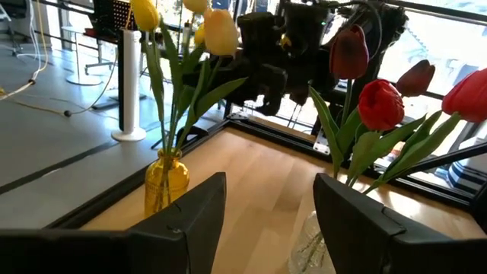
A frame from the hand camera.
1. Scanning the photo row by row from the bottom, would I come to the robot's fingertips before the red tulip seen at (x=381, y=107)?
yes
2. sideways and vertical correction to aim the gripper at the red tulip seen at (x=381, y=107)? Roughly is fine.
right: 3 in and up: 1 in
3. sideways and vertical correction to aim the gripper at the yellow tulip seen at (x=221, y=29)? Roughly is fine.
left: 1 in and up: 3 in
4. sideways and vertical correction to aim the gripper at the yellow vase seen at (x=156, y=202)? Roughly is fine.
left: 6 in and down: 6 in
